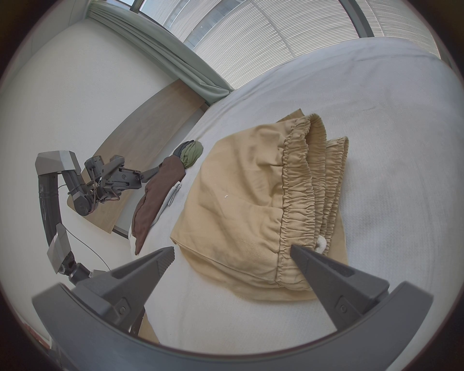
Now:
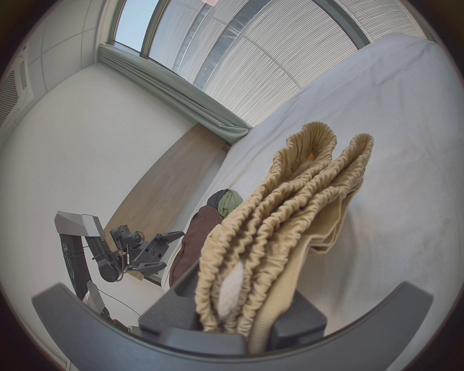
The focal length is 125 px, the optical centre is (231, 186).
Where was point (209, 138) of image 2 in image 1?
[188, 95]
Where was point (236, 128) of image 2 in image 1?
[217, 88]
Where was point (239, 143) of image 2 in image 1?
[217, 103]
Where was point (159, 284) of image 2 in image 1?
[126, 236]
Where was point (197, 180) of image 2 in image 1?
[170, 136]
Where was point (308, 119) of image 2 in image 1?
[279, 82]
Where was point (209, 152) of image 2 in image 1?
[186, 109]
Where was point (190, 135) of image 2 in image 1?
[168, 91]
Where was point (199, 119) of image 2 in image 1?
[180, 75]
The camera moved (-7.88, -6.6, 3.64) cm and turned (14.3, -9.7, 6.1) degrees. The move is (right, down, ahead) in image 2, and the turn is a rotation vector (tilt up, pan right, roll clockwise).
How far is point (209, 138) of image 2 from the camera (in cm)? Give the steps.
Same point in image 1: (188, 95)
Lens distortion: too large to triangulate
Depth by eye ≈ 129.6 cm
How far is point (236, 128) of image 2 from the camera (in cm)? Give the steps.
Same point in image 1: (217, 88)
Lens distortion: too large to triangulate
Depth by eye ≈ 117.6 cm
